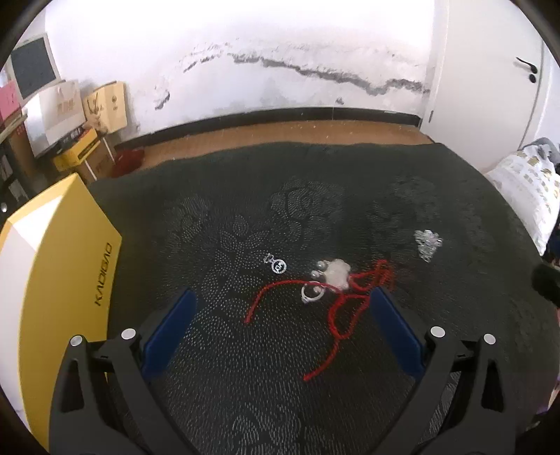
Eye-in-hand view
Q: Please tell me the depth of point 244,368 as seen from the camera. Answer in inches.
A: approximately 5 in
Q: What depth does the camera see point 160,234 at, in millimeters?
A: approximately 223 mm
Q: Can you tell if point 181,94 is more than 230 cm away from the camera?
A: nope
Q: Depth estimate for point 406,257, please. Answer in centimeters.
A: approximately 20 cm
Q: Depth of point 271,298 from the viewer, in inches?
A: approximately 7 in
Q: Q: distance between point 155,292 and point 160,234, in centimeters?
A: approximately 7 cm
